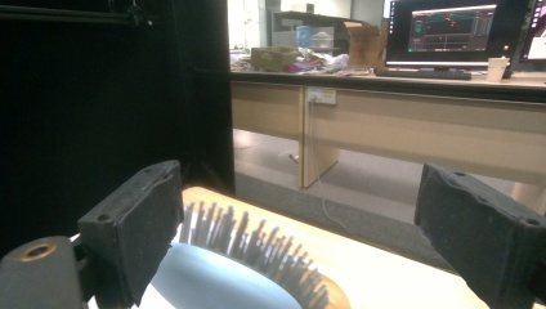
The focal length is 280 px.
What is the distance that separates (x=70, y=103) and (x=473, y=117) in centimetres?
172.2

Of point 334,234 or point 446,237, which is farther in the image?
point 334,234

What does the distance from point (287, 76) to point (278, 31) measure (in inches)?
120.07

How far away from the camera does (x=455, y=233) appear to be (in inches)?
3.07

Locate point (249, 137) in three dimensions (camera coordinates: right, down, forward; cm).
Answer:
(-24.1, -19.4, 297.0)

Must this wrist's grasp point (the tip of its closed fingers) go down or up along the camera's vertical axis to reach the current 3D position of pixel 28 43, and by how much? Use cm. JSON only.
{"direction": "up", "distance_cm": 39.7}

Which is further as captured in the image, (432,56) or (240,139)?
(240,139)

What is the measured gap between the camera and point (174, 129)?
1480 mm

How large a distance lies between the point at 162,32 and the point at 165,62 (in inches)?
5.26

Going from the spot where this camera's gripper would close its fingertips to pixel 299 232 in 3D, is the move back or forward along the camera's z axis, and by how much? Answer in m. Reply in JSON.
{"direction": "forward", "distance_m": 0.350}

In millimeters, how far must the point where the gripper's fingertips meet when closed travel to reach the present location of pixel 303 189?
1821

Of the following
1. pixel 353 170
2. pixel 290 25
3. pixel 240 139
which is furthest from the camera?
pixel 290 25

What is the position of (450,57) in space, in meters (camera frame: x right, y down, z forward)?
(0.982, -0.542, 1.530)

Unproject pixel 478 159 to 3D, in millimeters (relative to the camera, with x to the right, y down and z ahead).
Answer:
(967, 17, 1299)

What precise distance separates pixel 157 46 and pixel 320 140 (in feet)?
3.421

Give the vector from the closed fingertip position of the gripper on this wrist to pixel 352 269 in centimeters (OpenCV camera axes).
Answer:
(10.2, 15.0, 27.4)

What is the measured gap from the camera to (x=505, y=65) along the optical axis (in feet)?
4.046

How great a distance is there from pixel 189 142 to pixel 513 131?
4.939ft

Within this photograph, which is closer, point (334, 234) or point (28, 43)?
point (334, 234)

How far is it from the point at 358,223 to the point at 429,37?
1.106 meters

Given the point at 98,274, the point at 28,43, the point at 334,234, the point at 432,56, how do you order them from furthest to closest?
the point at 432,56, the point at 28,43, the point at 334,234, the point at 98,274

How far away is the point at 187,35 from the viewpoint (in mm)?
1326

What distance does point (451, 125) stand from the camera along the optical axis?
52.01 inches

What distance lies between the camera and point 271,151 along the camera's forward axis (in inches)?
101.89

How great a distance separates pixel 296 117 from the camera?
177.4 cm

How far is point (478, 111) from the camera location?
124.5cm

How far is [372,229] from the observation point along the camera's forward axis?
4.950ft
